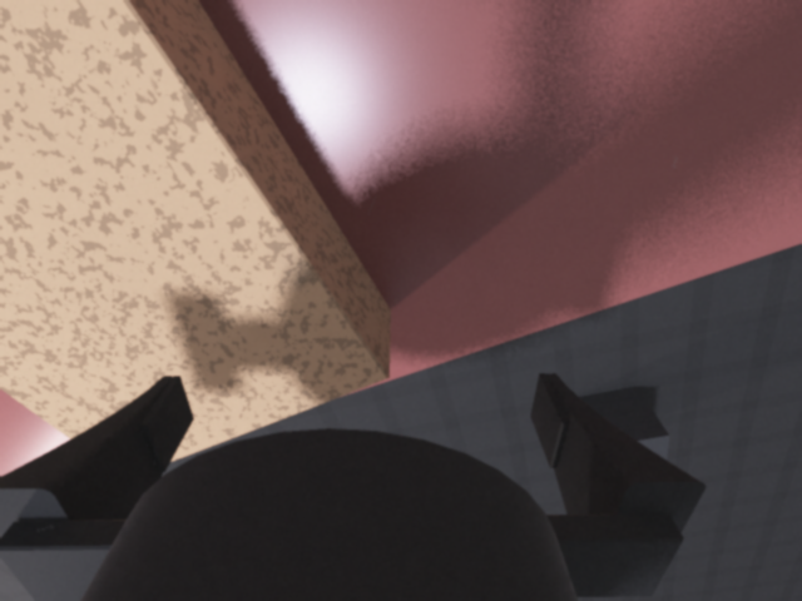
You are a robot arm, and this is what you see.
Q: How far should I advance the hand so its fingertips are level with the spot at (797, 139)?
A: 2.3 in
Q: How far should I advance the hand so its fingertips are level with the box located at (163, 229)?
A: 0.6 in
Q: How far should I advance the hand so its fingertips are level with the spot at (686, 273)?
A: 2.4 in
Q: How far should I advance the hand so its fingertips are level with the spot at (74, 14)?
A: 0.5 in
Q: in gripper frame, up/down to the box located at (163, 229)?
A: 1.9 in up
